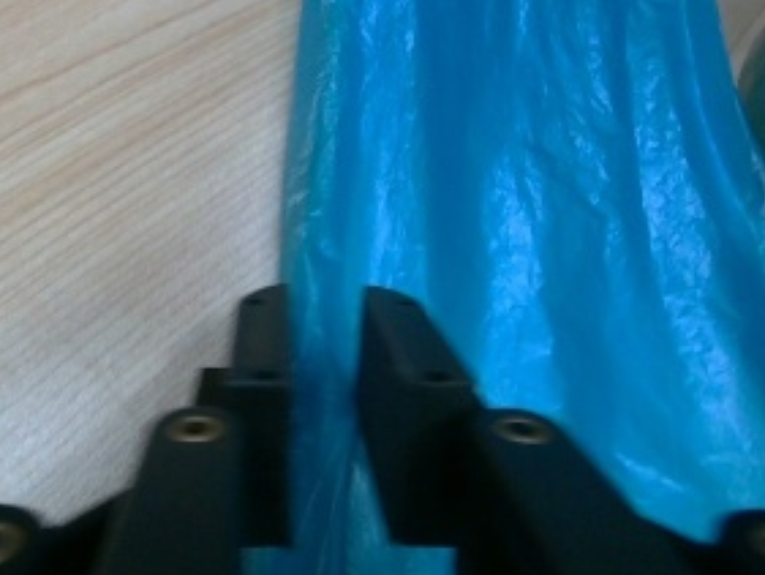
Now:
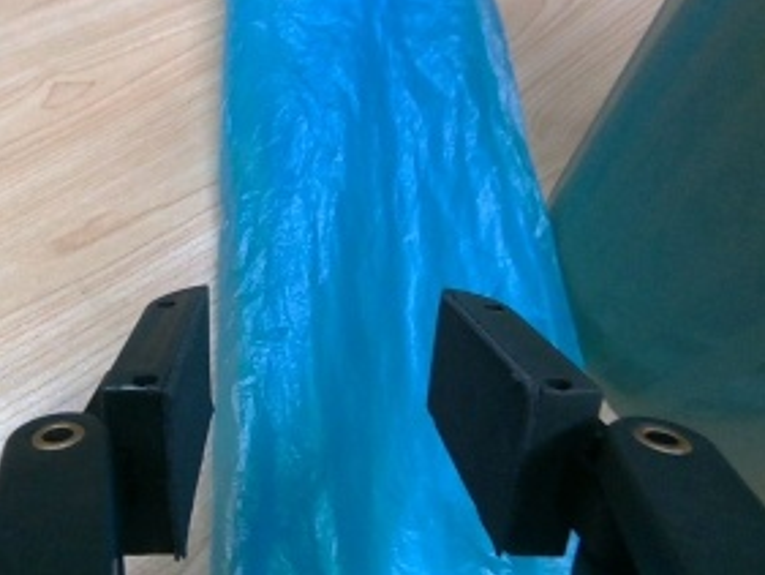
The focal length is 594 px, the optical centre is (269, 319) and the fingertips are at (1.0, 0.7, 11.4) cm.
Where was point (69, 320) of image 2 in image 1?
out of view
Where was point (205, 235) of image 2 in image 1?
[101, 115]
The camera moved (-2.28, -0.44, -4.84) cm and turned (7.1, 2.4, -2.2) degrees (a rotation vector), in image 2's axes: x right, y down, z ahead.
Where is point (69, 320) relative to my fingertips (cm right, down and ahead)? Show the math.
Match in image 1: out of view, so can't triangulate
Estimated depth ≈ 16.6 cm
Right of the camera = (x − centre x) × depth / focal length = (69 − 269) × 16.6 / 594 = -5.6 cm
Down from the camera = (y − centre y) × depth / focal length = (320 − 319) × 16.6 / 594 = 0.0 cm
Offset = (right, down, depth) − fingertips = (-5.6, 0.0, 16.6) − (1.0, 0.7, 11.4) = (-6.6, -0.7, 5.2) cm
Between the fingers? no
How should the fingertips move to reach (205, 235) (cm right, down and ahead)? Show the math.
Match in image 1: (101, 115)
Lens distortion: small
With the camera's turn undone = (101, 115) rotated by (-7.1, -2.4, 2.2) degrees = (87, 186)
Parallax in x = 87 − 205 = -118 px
Pixels from centre = 87 − 269 = -182 px
Depth = (focal length × move right − pixels from centre × move ahead) / parallax = (594 × (-2.28) − (-182) × (-4.84)) / (-118) = (-1354.32 − 880.88) / (-118) = -2235.2 / (-118) = 18.9 cm
Right of the camera = (x − centre x) × depth / focal length = (205 − 269) × 18.9 / 594 = -2.0 cm
Down from the camera = (y − centre y) × depth / focal length = (235 − 319) × 18.9 / 594 = -2.7 cm
Offset = (right, down, depth) − fingertips = (-2.0, -2.7, 18.9) − (1.0, 0.7, 11.4) = (-3.0, -3.4, 7.5) cm
Between the fingers? no
